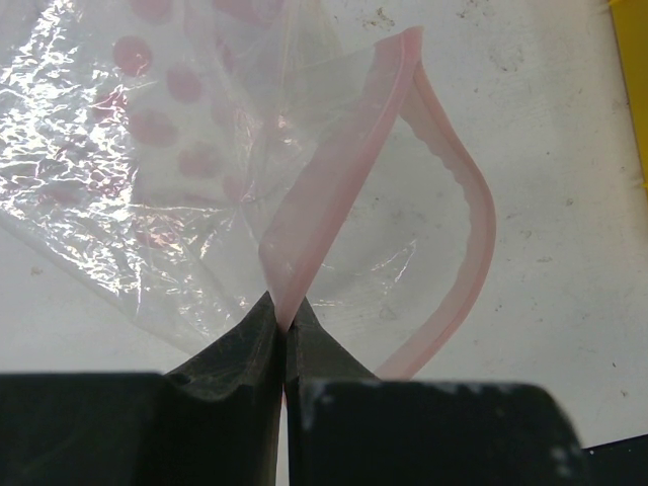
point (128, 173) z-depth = 30.4cm
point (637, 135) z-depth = 31.5cm
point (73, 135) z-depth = 30.2cm
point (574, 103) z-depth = 31.5cm
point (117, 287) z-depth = 31.6cm
